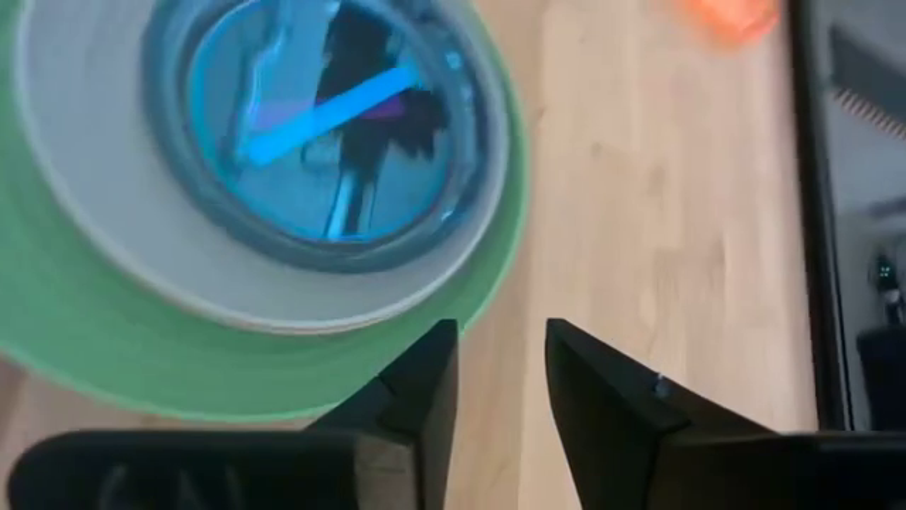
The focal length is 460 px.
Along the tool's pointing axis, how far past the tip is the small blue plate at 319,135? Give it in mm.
124

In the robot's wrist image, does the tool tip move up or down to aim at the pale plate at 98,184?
up

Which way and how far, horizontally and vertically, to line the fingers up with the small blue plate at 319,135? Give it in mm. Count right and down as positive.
[-74, -35]

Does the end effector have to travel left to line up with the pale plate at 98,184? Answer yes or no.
Yes

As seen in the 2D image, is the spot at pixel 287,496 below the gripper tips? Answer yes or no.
Yes

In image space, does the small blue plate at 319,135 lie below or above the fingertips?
Above

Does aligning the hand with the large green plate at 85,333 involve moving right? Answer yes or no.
No

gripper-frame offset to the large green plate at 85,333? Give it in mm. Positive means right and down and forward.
[-136, 22, 39]

